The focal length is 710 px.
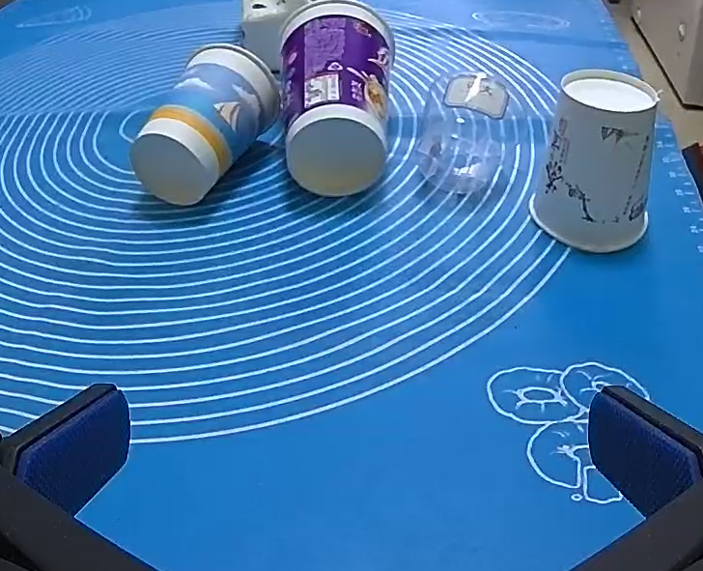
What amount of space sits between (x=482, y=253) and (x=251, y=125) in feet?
0.522

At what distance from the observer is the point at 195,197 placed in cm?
41.0

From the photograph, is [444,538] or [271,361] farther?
[271,361]

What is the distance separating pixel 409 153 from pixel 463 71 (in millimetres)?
142

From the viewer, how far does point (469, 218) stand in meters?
0.403

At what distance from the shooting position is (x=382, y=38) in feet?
1.511

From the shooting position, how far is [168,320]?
13.62 inches

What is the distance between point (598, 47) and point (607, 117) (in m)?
0.311

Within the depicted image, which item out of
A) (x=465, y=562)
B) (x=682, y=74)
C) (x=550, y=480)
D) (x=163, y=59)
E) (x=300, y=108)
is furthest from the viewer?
(x=682, y=74)

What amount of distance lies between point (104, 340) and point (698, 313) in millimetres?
293

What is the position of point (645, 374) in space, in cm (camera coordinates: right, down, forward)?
(13.2, 4.2, 30.8)

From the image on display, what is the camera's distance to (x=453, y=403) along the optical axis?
11.91 inches

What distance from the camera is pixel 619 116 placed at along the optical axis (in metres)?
0.336

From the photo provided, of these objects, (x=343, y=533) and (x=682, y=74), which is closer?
(x=343, y=533)

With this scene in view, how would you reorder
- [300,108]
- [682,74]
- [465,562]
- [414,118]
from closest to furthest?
[465,562] → [300,108] → [414,118] → [682,74]

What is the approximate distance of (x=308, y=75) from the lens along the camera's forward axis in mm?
412

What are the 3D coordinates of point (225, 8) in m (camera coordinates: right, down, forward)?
(-0.131, -0.283, 0.701)

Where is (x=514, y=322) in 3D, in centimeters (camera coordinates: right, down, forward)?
(7.7, 1.8, 33.7)

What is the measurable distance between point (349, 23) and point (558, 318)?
235 millimetres

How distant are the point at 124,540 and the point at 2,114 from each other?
41.1 centimetres

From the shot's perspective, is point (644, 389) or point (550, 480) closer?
point (550, 480)

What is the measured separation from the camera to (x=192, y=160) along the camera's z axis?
0.391m

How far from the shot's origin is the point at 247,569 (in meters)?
0.244
